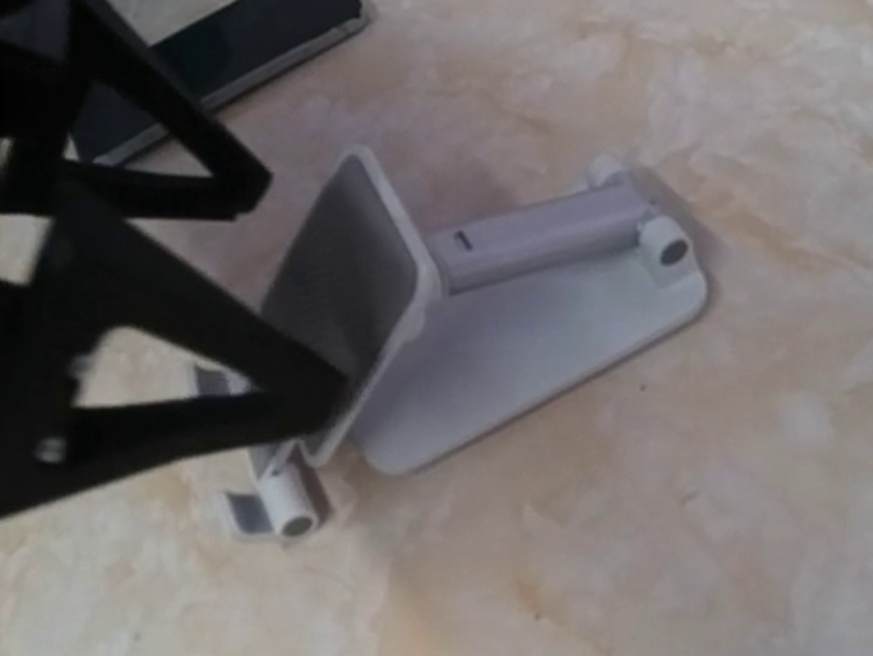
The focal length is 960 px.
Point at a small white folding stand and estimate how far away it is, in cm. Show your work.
Position in the image: (454, 330)
Edges: (343, 160), (491, 429)
Size in the image = sqrt((491 - 343)**2 + (429 - 160)**2) = 307 px
Physical size ~ 8.6 cm
Distance from the camera = focal length * physical size / size in the image = 960 * 8.6 / 307 = 26.9 cm
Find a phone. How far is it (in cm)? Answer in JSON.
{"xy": [300, 15], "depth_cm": 42.4}
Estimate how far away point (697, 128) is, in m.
0.323
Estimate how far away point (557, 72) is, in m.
0.363
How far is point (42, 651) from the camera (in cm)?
26.0
